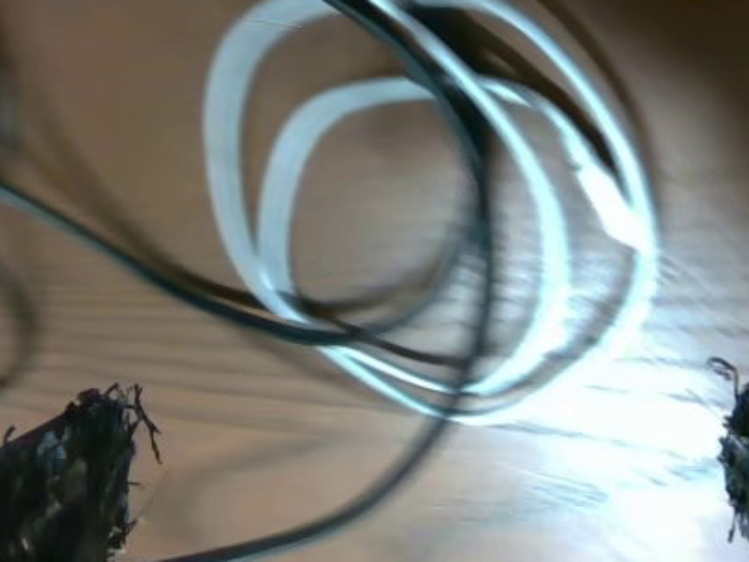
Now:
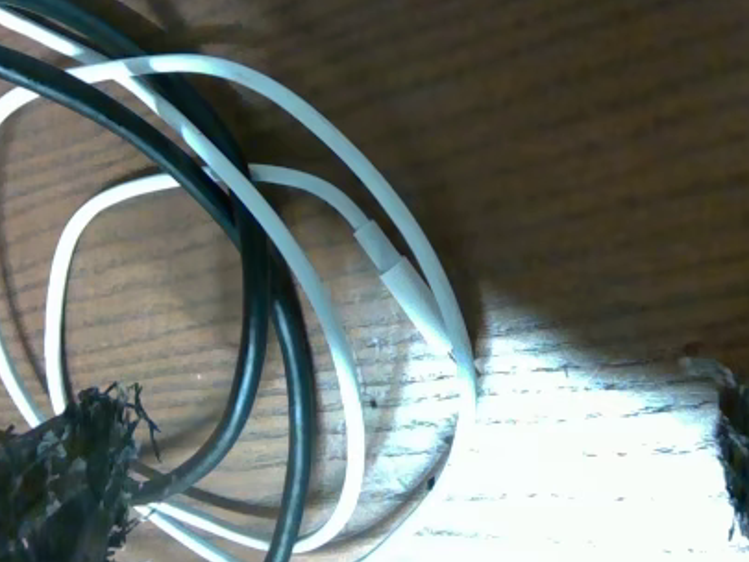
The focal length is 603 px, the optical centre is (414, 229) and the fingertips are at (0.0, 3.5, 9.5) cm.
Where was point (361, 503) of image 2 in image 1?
[525, 359]
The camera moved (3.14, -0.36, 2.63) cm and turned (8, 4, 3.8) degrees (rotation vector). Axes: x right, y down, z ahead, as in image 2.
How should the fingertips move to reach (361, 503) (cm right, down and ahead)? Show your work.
Match in image 1: (525, 359)
Lens distortion: small
Corrected for the turn = (525, 359) rotated by (-8, -4, -3.8) degrees = (497, 442)
Shift in x = 497 - 361 = 136 px
Pixels from centre = 497 - 414 = 83 px
Depth = (focal length * move right - pixels from centre * move ahead) / shift = (603 * 3.14 - 83 * 2.63) / 136 = (1893.42 - 218.29) / 136 = 1675.13 / 136 = 12.3 cm
Right of the camera = (x - centre x) * depth / focal length = (361 - 414) * 12.3 / 603 = -1.1 cm
Down from the camera = (y - centre y) * depth / focal length = (503 - 229) * 12.3 / 603 = 5.6 cm
Offset = (right, down, depth) - fingertips = (-1.1, 5.6, 12.3) - (0.0, 3.5, 9.5) = (-1.1, 2.1, 2.8) cm
Between the fingers? no
